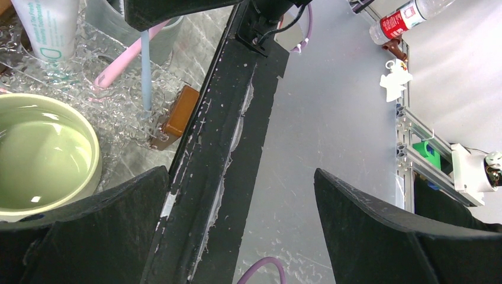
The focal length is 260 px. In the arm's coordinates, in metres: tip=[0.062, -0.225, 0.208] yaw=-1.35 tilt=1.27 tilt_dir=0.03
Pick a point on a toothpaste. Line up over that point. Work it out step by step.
Toothpaste: at (47, 16)
Where the gripper would land: (157, 201)
Offset right in the picture: about -0.124 m
Offset up in the picture: about 0.118 m
Picture right, in the arm's axes = (cos(yaw), sin(yaw)) = (cos(-1.35), sin(-1.35)) = (0.219, -0.976)
Picture up, in the arm's axes = (-sin(yaw), cos(yaw)) = (0.976, 0.219)
Move = offset right * picture right + offset up * picture up = -0.124 * (0.219, -0.976) + 0.118 * (0.976, 0.219) = (0.088, 0.147) m
Target = tip + move = (0.062, -0.225) + (0.088, 0.147) = (0.150, -0.078) m
Distance to move = sqrt(0.088^2 + 0.147^2) = 0.171 m
Lined up to begin with (within 0.02 m)? 0.171 >= 0.02, so no
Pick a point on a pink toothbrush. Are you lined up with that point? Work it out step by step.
Pink toothbrush: at (113, 70)
Where the gripper would land: (157, 201)
Offset right in the picture: about -0.074 m
Offset up in the picture: about 0.116 m
Picture right, in the arm's axes = (cos(yaw), sin(yaw)) = (cos(-1.35), sin(-1.35)) = (0.219, -0.976)
Picture up, in the arm's axes = (-sin(yaw), cos(yaw)) = (0.976, 0.219)
Move = offset right * picture right + offset up * picture up = -0.074 * (0.219, -0.976) + 0.116 * (0.976, 0.219) = (0.097, 0.098) m
Target = tip + move = (0.062, -0.225) + (0.097, 0.098) = (0.159, -0.127) m
Distance to move = sqrt(0.097^2 + 0.098^2) = 0.138 m
Lined up (within 0.02 m)? 0.138 >= 0.02, so no
